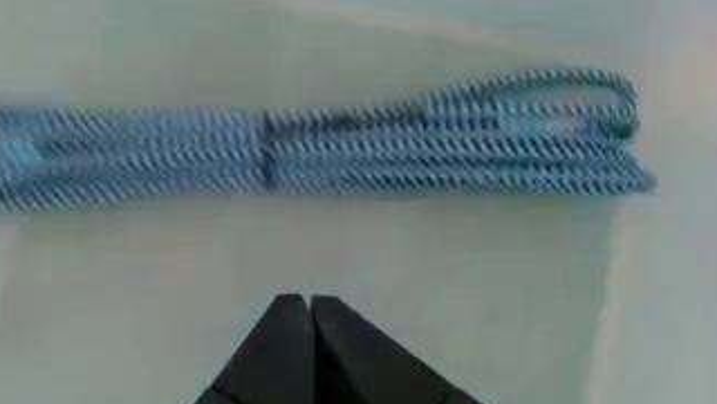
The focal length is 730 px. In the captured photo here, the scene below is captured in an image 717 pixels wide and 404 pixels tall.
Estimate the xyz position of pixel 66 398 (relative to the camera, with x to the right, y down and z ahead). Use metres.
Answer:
(-0.069, 0.047, 0.164)

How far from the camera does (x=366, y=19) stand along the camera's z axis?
0.589 feet

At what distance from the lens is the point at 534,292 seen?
0.596 feet

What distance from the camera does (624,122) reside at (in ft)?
0.595

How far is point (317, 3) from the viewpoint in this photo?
0.178 meters

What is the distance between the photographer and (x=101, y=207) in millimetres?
167

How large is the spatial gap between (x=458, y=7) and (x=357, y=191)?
0.170 feet

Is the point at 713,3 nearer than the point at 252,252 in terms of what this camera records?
No

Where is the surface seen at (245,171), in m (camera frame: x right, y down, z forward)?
(-0.027, -0.007, 0.166)

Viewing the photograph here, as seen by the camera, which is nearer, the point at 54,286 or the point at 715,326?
the point at 54,286

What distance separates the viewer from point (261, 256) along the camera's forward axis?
173 mm

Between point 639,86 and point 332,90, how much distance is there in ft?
0.244

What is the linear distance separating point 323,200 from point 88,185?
0.183 feet

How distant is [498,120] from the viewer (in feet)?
0.561

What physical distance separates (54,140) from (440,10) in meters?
0.098

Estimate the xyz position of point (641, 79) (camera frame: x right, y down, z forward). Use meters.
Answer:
(0.067, -0.030, 0.189)

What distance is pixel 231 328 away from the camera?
0.171 meters

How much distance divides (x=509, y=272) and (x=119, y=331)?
94mm

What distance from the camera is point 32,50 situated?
16.7cm

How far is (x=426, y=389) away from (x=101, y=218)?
115 mm
